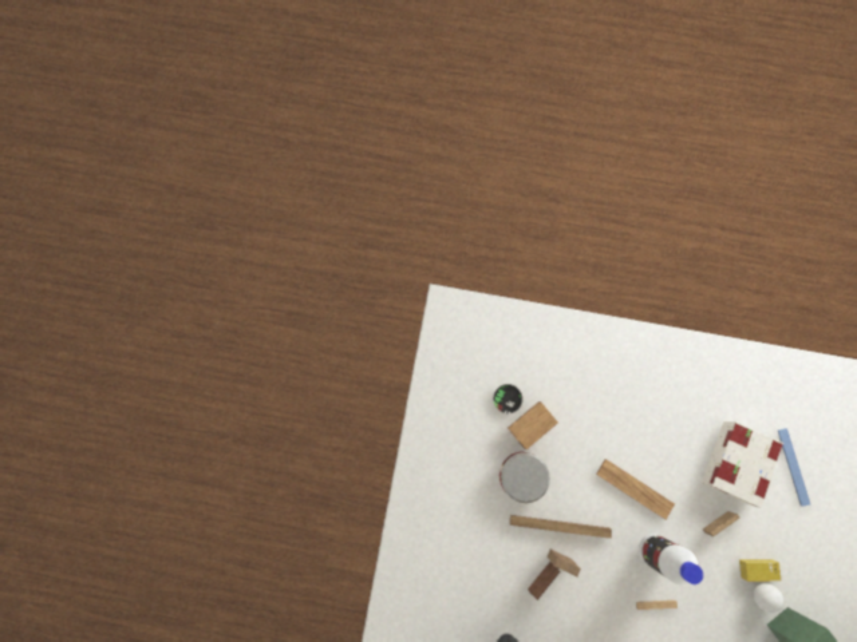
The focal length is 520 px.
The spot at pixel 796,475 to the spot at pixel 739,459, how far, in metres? 0.126
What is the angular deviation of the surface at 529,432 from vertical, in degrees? 90
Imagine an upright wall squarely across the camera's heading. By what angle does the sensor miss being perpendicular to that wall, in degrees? 10
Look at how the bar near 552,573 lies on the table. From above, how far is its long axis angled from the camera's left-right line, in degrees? 48
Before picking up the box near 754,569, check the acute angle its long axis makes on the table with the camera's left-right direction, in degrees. 0
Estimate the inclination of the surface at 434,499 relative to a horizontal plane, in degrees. 0
